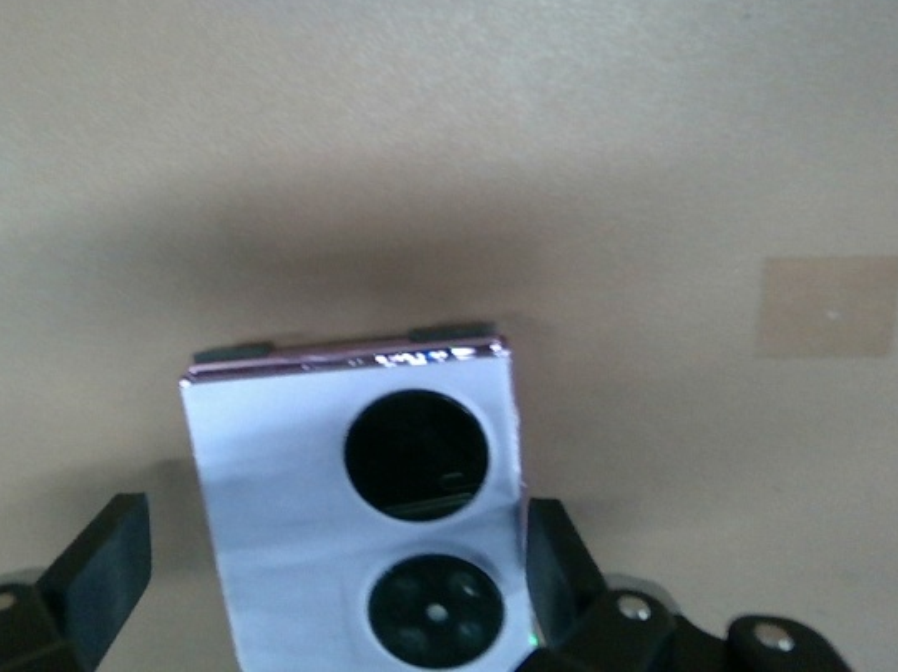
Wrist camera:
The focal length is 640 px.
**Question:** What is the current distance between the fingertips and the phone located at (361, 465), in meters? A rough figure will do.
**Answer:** Around 0.03 meters

